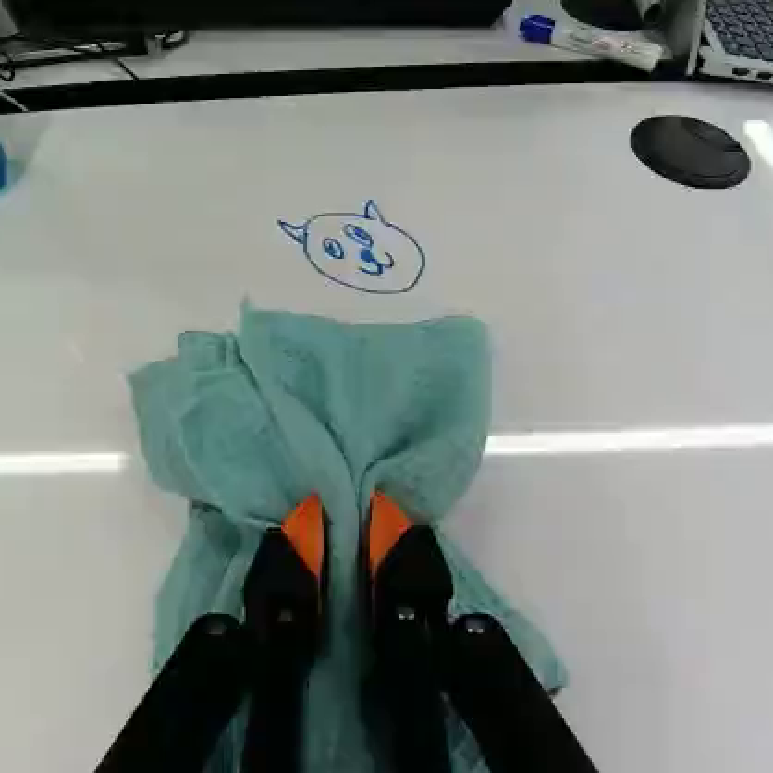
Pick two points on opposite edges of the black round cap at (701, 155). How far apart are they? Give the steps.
True span ~ 9.1 cm
Opposite edges: (630, 132), (748, 171)
Apparent span = sqrt((748 - 630)**2 + (171 - 132)**2) = 124 px
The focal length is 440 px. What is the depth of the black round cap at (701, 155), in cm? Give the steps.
Depth = focal length * true span / apparent span = 440 * 9.1 / 124 = 32.3 cm
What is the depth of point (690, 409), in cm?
24.3
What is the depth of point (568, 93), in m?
0.368
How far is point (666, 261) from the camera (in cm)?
28.8
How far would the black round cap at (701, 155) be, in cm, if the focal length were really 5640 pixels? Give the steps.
Depth = focal length * true span / apparent span = 5640 * 9.1 / 124 = 413.9 cm
